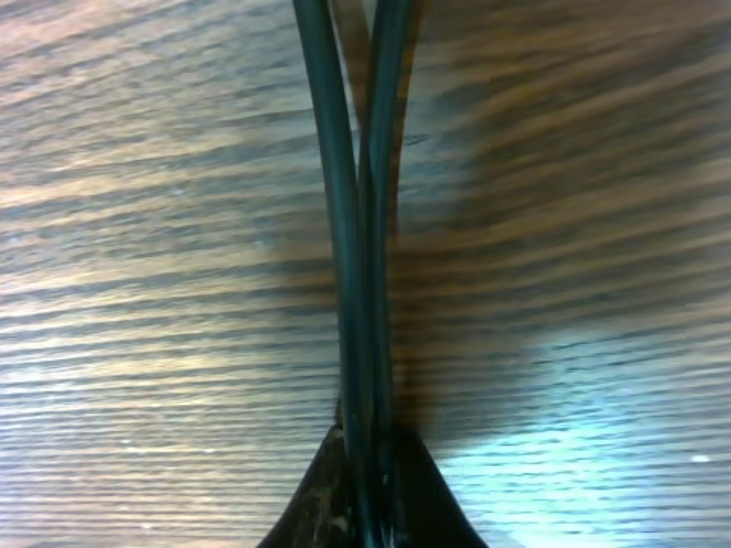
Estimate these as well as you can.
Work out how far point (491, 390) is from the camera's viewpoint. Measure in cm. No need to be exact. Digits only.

8

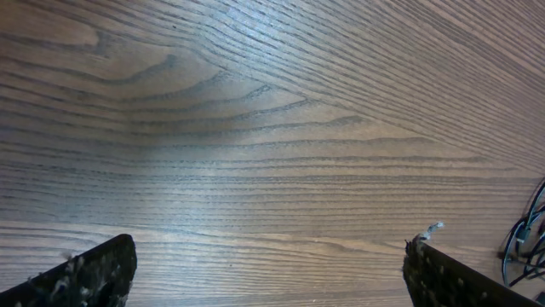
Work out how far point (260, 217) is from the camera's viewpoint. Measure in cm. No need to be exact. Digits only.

23

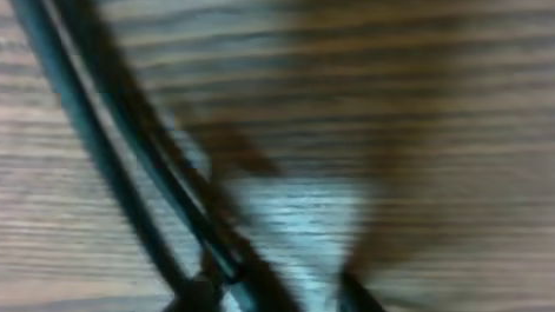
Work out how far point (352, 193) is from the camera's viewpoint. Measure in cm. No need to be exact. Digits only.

8

